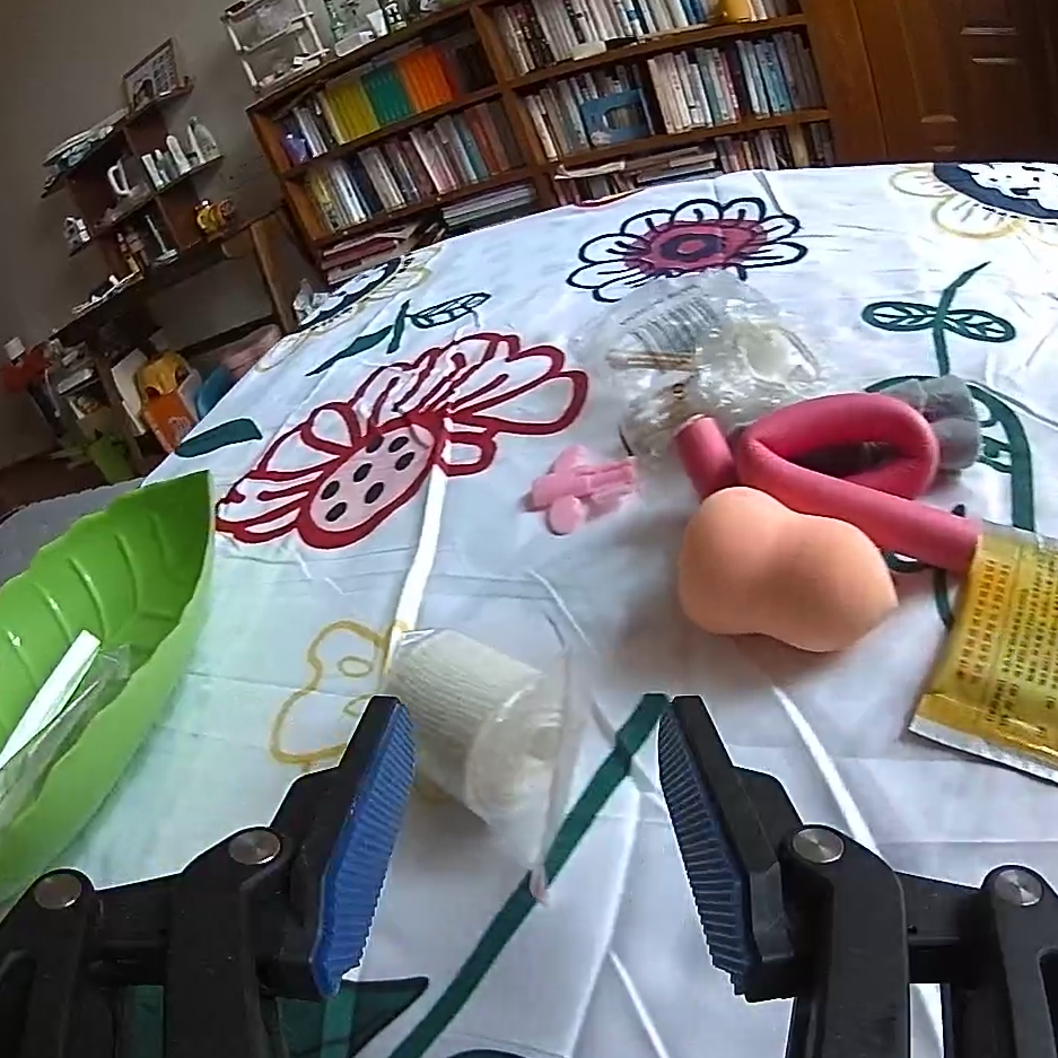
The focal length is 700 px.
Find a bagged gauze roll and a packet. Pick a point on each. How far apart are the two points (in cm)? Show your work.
Bagged gauze roll: at (482, 713), depth ≈ 15.0 cm
Packet: at (1041, 672), depth ≈ 13.6 cm
Offset in the image plane ≈ 13.6 cm
Depth offset = 15.0 − 13.6 = 1.4 cm
Straight-line distance = √(offset in the image plane² + depth offset²) = √(13.6² + 1.4²) = 13.7 cm
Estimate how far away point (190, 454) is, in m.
0.425
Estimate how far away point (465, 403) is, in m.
0.328
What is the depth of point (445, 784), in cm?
15.5
